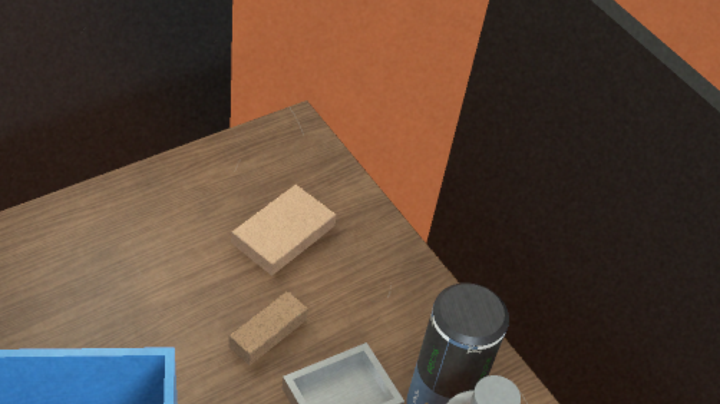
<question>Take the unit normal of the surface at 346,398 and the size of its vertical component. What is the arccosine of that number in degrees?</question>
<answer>0°</answer>
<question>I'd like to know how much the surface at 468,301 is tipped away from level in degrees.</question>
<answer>0°</answer>
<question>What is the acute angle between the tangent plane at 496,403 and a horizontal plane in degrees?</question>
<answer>0°</answer>
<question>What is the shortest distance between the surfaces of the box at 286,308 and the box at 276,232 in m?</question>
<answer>0.030 m</answer>
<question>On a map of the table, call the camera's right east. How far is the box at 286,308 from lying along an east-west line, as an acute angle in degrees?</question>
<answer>48°</answer>
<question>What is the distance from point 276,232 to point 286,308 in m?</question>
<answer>0.081 m</answer>
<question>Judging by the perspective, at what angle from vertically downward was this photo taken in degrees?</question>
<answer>42°</answer>
